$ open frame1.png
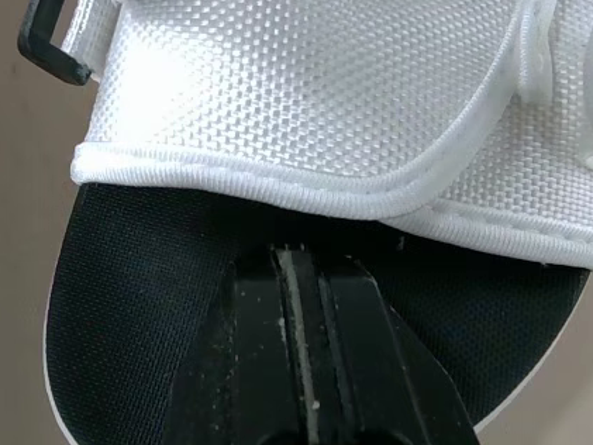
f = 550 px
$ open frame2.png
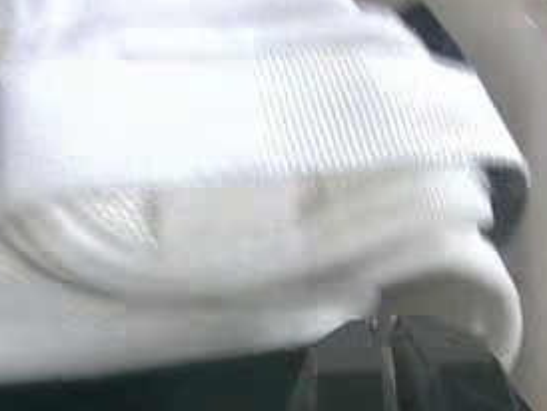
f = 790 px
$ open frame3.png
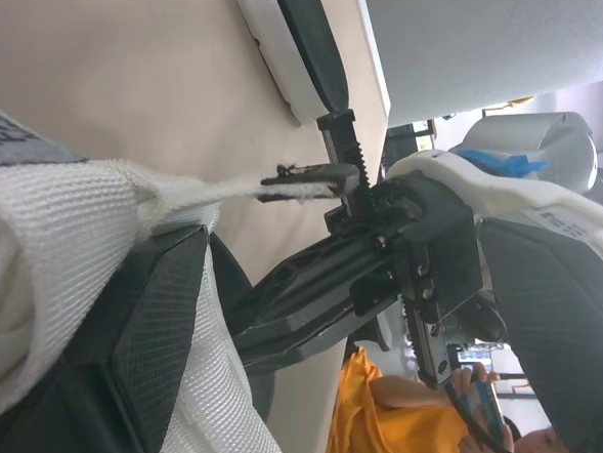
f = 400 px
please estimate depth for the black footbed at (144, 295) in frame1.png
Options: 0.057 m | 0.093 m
0.093 m
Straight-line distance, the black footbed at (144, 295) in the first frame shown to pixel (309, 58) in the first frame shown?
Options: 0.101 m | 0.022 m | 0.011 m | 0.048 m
0.048 m
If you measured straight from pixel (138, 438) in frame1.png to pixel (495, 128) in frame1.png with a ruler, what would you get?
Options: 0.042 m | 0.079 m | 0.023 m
0.079 m
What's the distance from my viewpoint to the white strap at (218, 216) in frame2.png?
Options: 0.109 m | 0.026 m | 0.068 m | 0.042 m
0.109 m
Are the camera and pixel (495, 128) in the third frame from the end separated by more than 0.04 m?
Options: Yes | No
Yes
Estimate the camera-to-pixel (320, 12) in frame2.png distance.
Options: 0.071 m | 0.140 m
0.140 m
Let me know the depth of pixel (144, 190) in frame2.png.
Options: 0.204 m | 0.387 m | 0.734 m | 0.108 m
0.108 m
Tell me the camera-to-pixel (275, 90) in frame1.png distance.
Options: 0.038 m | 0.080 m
0.080 m
